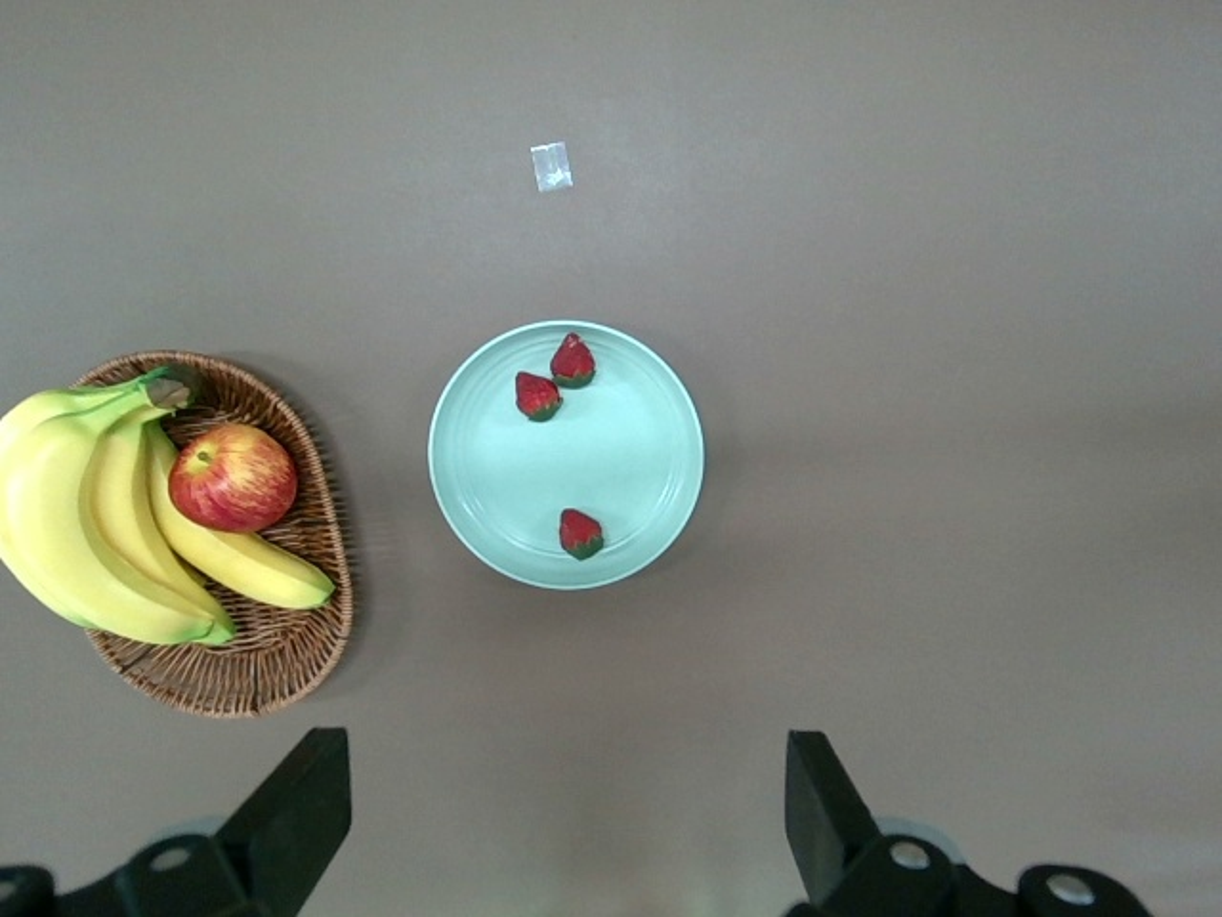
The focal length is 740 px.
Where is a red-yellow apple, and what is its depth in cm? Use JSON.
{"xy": [235, 476], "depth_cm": 48.4}
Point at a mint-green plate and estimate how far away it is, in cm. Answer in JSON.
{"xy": [617, 457], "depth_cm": 55.4}
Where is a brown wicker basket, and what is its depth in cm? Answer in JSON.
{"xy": [281, 654], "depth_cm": 57.6}
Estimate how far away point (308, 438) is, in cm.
52.1
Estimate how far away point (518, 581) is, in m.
0.579
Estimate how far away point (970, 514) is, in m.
0.571
